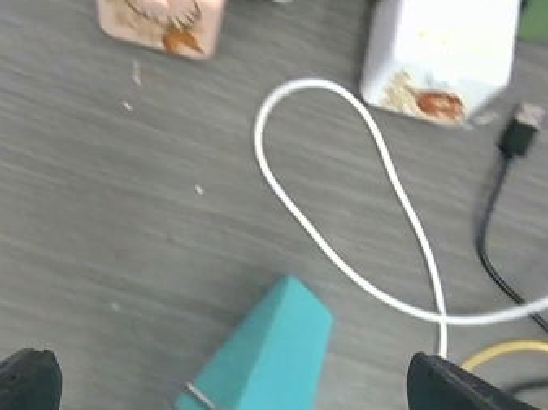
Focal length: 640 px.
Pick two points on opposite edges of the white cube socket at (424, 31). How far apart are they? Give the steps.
Real span ≈ 7.1 cm
Edge pixels: (372, 18), (512, 54)
Apparent span = √((512 - 372)² + (54 - 18)²) = 145 px
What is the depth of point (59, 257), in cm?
31.9
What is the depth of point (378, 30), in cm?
31.5
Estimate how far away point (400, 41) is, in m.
0.281
